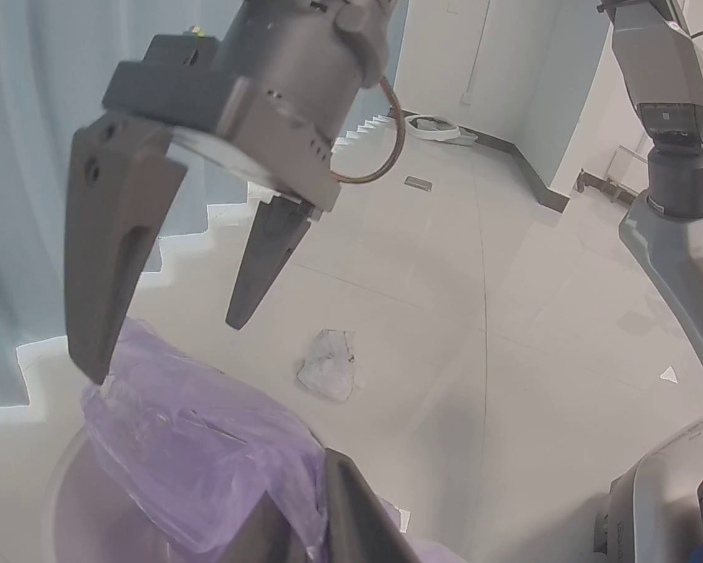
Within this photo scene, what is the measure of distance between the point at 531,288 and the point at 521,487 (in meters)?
0.620

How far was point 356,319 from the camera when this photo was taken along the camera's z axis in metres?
0.686

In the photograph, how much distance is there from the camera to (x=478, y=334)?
72.2cm

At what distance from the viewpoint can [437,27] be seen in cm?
204.3

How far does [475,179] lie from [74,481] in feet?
6.043

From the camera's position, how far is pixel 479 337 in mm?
714

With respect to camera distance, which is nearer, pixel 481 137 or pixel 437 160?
pixel 437 160

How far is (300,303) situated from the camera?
69.1 cm

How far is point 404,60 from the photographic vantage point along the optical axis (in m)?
2.288

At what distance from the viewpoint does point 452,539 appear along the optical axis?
37.8 centimetres

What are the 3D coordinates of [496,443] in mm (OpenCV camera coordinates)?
(262, 281, 514)

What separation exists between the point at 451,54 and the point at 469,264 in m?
2.088

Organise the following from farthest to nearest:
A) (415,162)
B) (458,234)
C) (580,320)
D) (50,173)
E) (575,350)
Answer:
(415,162) → (458,234) → (580,320) → (575,350) → (50,173)

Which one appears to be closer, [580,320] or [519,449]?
[519,449]

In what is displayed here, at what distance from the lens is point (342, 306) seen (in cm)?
70.7

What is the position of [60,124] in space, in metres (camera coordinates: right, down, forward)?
(-0.465, -0.266, 0.365)

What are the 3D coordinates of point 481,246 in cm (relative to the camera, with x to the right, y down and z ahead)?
(43.6, -11.8, 105.5)

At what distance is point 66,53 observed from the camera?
31.0cm

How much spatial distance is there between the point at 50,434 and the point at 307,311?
0.534 metres

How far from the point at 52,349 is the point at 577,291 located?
1.425 meters

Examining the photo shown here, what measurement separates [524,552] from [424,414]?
0.282 m

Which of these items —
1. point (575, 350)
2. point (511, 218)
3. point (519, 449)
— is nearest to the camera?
point (519, 449)

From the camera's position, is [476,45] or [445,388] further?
[476,45]
